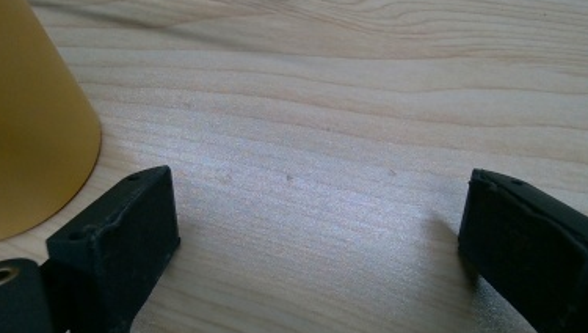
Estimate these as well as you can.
The point at <177, 193> has a depth from the camera of 10.6 cm.
Along the optical axis, the point at <573, 49> is offset behind the point at <36, 236> by 3.9 cm.
distance from the point at <496, 66> to the point at <573, 49> is roughly 3.5 cm
Measured from the camera, the point at <494, 95> is 12.6 cm away.
The estimated depth of the point at <135, 115> from the camera is 11.9 cm.
